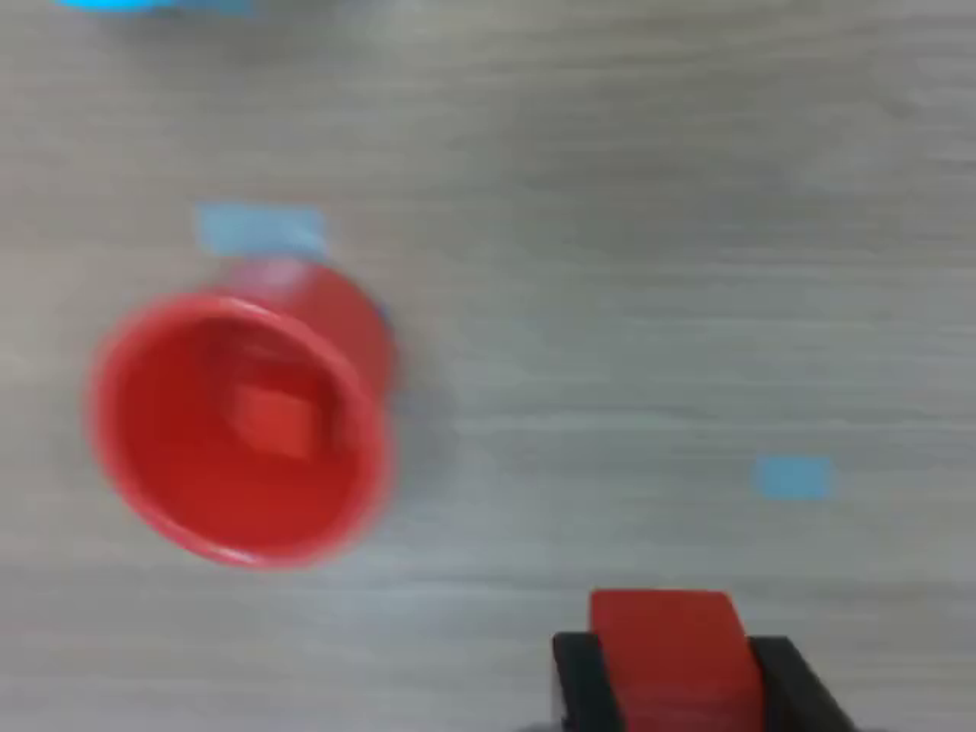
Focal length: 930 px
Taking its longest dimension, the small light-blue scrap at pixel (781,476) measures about 3.0 cm.
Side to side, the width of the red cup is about 9.0 cm.
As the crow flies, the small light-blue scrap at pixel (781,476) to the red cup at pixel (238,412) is 21.3 cm.
